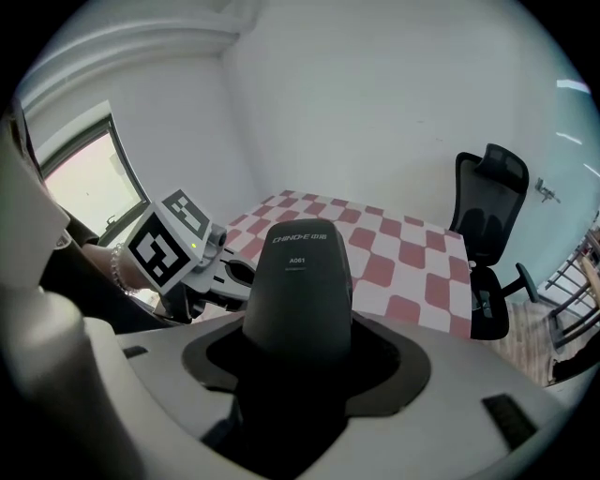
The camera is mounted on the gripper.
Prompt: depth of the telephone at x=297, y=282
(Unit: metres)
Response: roughly 0.078 m

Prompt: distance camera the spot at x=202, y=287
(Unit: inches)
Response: roughly 4.5 in

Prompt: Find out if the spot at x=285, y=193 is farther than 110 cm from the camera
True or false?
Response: false

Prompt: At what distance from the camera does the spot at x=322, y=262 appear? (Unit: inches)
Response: roughly 3.4 in

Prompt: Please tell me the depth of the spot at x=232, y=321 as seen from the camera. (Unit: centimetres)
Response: roughly 7.8 cm

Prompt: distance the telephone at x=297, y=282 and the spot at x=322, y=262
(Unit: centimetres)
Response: roughly 2.0 cm

